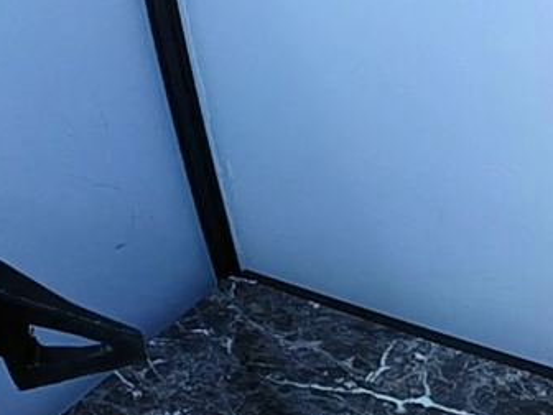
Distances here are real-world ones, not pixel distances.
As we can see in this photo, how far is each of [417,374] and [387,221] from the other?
0.569 feet

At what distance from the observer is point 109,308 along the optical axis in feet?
2.373

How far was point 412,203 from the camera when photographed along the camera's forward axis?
589 mm

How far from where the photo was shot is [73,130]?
64.2 cm

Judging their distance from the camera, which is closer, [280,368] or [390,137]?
[390,137]

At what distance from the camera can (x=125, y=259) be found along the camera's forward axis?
732mm

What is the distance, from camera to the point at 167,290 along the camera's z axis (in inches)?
31.33

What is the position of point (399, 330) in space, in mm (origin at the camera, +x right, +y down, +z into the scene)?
(145, 145, 648)

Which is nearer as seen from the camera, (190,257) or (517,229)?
(517,229)

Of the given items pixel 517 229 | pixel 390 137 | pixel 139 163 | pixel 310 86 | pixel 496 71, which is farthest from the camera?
pixel 139 163

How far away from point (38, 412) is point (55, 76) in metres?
0.408

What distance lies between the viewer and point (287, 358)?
2.100ft

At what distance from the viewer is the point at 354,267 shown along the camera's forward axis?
690 mm

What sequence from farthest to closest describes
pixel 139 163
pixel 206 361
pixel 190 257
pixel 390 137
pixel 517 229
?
pixel 190 257
pixel 139 163
pixel 206 361
pixel 390 137
pixel 517 229

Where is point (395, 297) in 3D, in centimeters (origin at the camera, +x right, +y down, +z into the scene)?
(14.5, 10.9, 66.8)

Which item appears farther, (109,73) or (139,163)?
(139,163)

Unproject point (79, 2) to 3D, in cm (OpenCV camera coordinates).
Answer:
(-23.4, -24.2, 61.2)

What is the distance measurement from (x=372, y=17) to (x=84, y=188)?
1.281 ft

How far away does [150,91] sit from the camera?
718 mm

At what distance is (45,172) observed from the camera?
2.040 feet

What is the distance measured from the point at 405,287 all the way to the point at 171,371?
0.299m

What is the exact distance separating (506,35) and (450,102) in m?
0.089

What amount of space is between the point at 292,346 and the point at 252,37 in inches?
14.36
